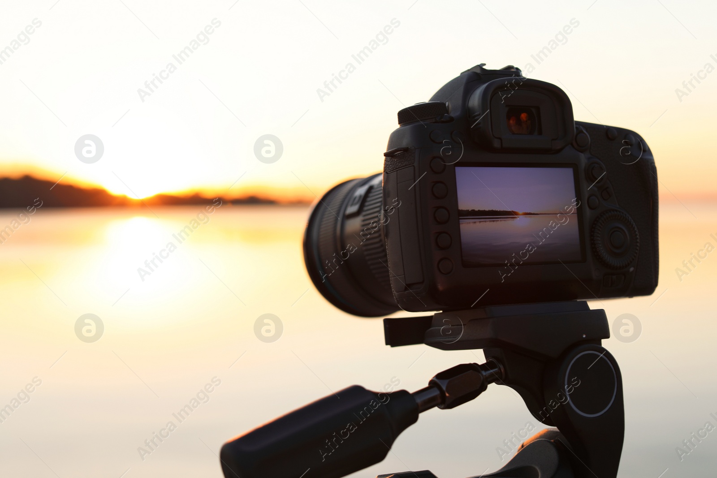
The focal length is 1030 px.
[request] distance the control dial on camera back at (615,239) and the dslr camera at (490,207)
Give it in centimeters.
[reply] Straight line: 7.0 centimeters.
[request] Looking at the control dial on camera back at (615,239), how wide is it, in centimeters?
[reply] I'd estimate 2.8 centimeters.
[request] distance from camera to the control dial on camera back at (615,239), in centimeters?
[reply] Looks like 48.9 centimeters.
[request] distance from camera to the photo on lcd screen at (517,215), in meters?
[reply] Its depth is about 0.466 meters.
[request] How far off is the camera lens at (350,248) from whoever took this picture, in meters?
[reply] Depth: 0.585 meters.
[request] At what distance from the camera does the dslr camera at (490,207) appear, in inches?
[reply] It's roughly 18.2 inches from the lens.
